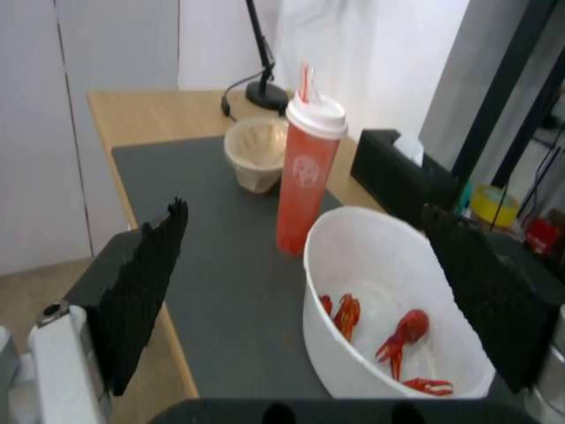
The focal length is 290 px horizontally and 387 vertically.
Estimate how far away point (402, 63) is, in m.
0.782
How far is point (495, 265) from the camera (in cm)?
8.7
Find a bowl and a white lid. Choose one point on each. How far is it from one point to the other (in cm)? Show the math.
Bowl: pixel (256, 142), depth: about 64.1 cm
White lid: pixel (321, 118), depth: about 38.0 cm
Gap across the image: about 11.3 cm
Depth gap = 64.1 - 38.0 = 26.1 cm
Total distance = sqrt(gap across the image^2 + depth gap^2) = sqrt(11.3^2 + 26.1^2) = 28.4 cm
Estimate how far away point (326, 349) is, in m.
0.311
